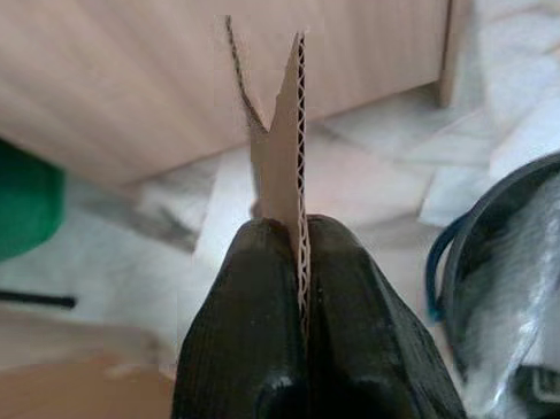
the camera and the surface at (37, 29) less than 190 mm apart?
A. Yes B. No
B
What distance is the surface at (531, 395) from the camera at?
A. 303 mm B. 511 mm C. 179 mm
B
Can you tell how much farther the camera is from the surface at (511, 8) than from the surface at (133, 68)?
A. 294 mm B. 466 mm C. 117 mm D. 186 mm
A
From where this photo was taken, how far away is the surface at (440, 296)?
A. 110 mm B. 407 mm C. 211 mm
B
